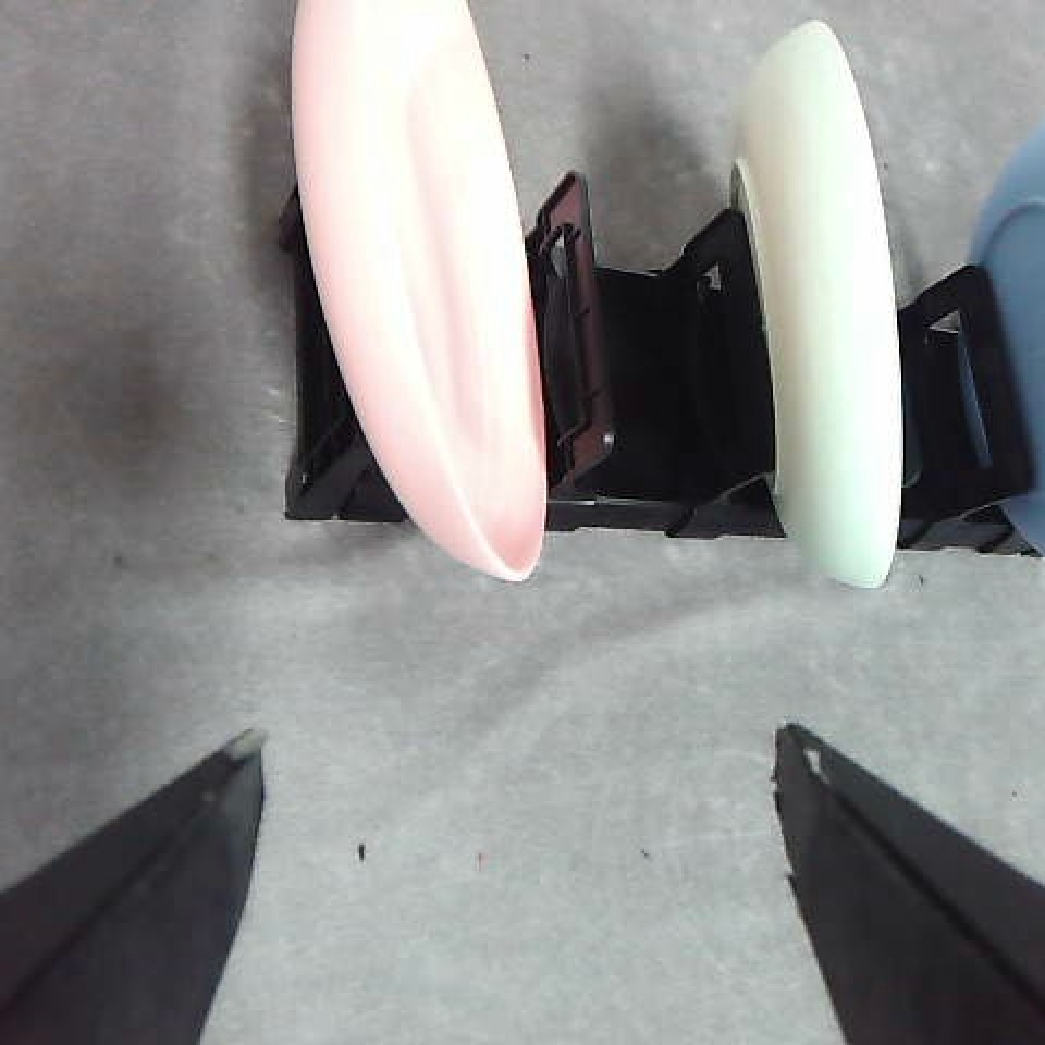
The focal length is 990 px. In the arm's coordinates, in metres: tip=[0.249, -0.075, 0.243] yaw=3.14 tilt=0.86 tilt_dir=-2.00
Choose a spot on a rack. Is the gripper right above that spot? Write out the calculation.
Rack: at (636, 414)
Going straight down, the gripper lands at: (223, 875)
Error right in the picture ≈ 0.143 m
Error up in the picture ≈ 0.181 m
Picture right, in the arm's axes = (cos(yaw), sin(yaw)) = (cos(3.14), sin(3.14)) = (-1.000, 0.002)
Picture up, in the arm's axes = (-sin(yaw), cos(yaw)) = (-0.002, -1.000)
Move = error right × picture right + error up × picture up = 0.143 × (-1.000, 0.002) + 0.181 × (-0.002, -1.000) = (-0.143, -0.181) m
Goal = tip + move = (0.249, -0.075) + (-0.143, -0.181) = (0.106, -0.256) m
Distance to move = √((-0.143)² + (-0.181)²) = 0.231 m
Lined up (within 0.02 m)? 0.231 ≥ 0.02, so no
